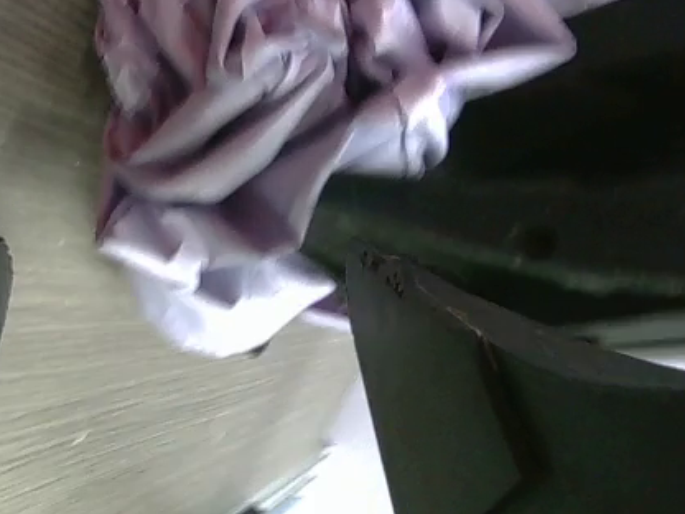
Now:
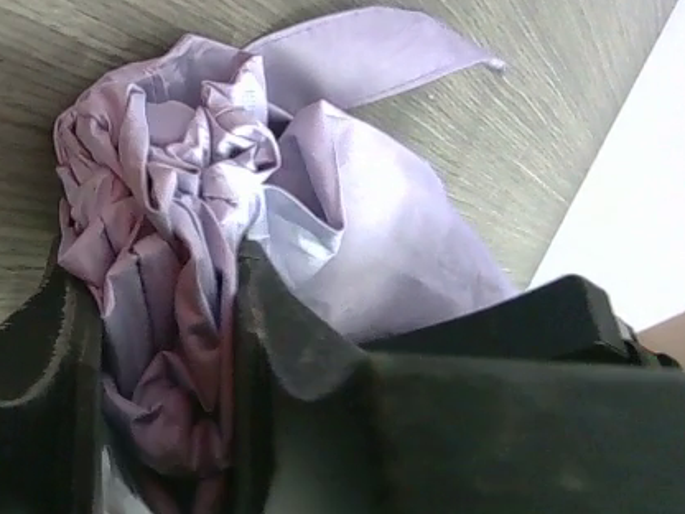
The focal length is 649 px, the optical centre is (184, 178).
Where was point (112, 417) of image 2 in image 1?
moved
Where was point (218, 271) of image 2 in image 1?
moved
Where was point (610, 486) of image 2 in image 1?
on the gripper
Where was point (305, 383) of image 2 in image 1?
on the gripper
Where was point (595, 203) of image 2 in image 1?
hidden
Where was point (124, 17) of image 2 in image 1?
out of view
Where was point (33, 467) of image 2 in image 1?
on the gripper
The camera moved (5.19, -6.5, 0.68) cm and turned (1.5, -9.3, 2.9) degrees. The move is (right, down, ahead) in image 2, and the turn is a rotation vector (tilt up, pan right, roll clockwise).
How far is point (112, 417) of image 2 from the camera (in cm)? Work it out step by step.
In image 1: it moved, so can't triangulate
Estimated depth: about 11.5 cm
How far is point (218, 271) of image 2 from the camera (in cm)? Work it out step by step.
In image 1: it moved, so can't triangulate
Estimated depth: about 12.0 cm
